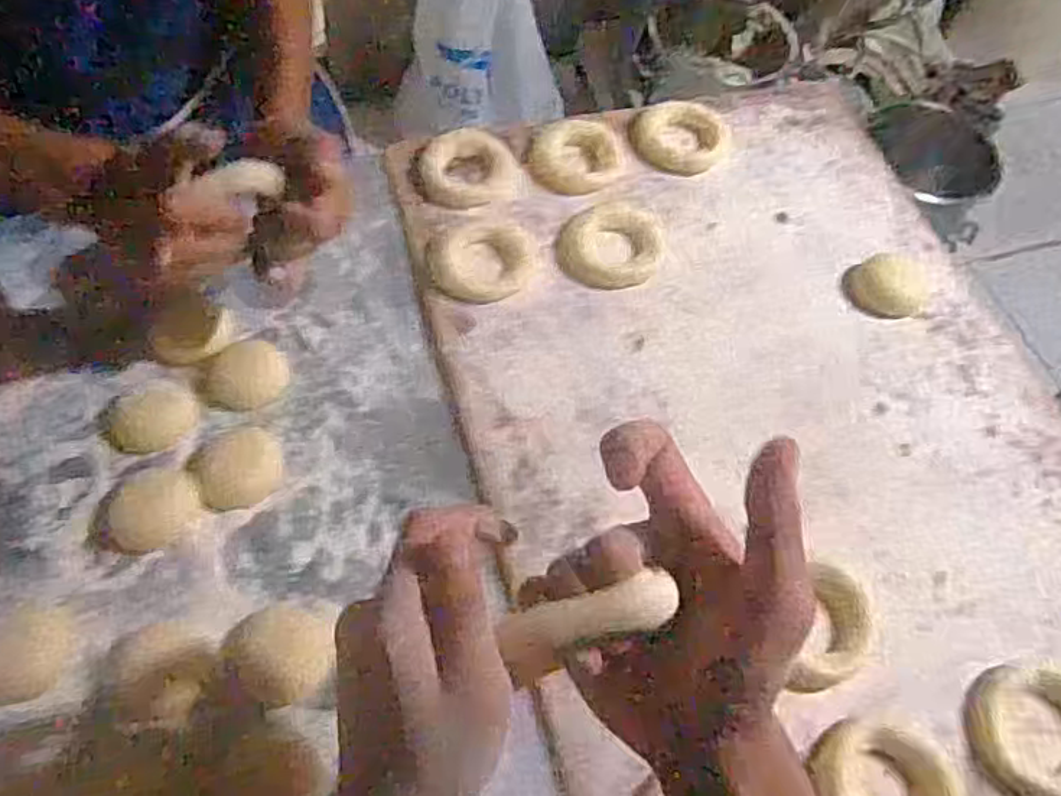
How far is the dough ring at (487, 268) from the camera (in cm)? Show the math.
Endpoints: (425, 263), (535, 263)
True size ~ 8.6 cm
Size in pixels = 535 - 425 = 110 px
Focal length ~ 860 px
Depth = focal length * true size / size in pixels = 860 * 8.6 / 110 = 67.2 cm
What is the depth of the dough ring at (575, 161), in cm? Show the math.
Endpoints: (526, 158), (623, 158)
True size ~ 8.4 cm
Size in pixels = 623 - 526 = 97 px
Depth = focal length * true size / size in pixels = 860 * 8.4 / 97 = 74.5 cm
